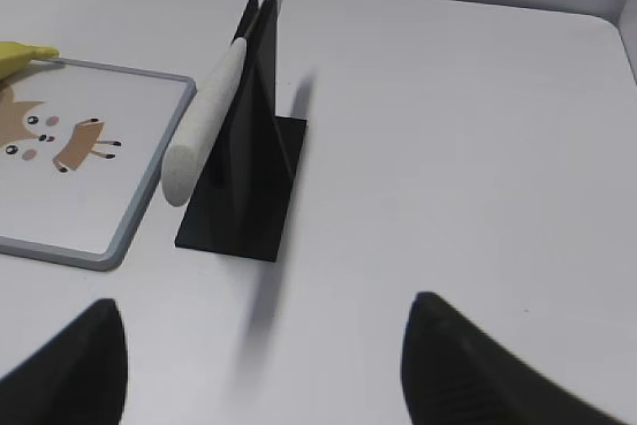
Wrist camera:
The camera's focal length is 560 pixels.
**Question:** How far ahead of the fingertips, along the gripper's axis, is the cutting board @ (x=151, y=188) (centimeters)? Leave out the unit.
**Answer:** 34.3

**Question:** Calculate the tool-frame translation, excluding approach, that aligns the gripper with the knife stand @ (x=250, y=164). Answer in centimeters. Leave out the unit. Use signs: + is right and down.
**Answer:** [-0.8, 6.2]

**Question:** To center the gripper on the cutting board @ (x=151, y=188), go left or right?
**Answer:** left

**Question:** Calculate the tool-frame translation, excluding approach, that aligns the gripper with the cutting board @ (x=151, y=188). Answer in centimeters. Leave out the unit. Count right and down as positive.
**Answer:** [-9.1, 9.5]

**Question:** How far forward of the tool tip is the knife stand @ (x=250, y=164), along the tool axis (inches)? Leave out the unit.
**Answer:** 12.0

